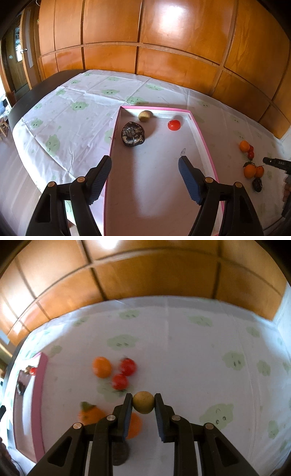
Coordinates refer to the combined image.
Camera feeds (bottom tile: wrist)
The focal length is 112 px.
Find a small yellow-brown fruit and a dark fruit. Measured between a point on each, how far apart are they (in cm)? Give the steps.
Small yellow-brown fruit: at (143, 404), depth ≈ 10.7 cm
Dark fruit: at (120, 454), depth ≈ 11.0 cm
Offset in the image plane ≈ 8.2 cm
Depth offset = 11.0 - 10.7 = 0.3 cm
Straight-line distance = √(offset in the image plane² + depth offset²) = √(8.2² + 0.3²) = 8.2 cm
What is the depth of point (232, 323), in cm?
21.8
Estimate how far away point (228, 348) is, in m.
0.187
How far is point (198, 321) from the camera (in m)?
0.231
